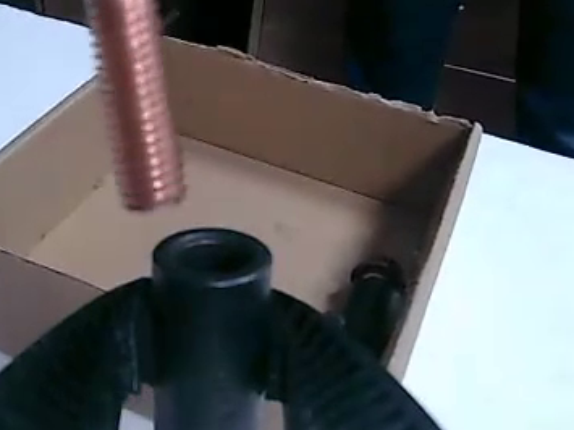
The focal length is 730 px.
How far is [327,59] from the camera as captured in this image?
141.1cm

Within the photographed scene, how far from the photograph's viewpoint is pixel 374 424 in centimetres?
9.8

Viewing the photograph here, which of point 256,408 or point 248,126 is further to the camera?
point 248,126

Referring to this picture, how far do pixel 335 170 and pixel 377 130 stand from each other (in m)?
0.03

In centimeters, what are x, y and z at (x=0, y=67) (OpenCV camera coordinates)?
(-16.4, -8.5, 40.6)

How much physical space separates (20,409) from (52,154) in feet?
0.73

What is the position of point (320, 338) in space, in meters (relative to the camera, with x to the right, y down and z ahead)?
(0.005, 0.020, 0.120)

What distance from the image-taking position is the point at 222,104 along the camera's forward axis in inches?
14.03

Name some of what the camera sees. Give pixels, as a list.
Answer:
- cardboard box (7, 246)

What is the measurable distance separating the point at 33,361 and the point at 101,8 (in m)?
0.05

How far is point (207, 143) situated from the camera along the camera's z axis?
1.225ft

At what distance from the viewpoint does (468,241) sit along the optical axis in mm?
332

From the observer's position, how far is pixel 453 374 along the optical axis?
274 mm

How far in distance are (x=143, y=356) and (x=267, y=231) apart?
0.21 m

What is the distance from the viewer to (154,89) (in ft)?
0.32

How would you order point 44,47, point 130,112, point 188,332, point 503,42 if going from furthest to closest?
point 503,42 > point 44,47 > point 188,332 > point 130,112

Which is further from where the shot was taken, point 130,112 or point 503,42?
point 503,42

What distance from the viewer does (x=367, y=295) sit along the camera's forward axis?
27.6 cm
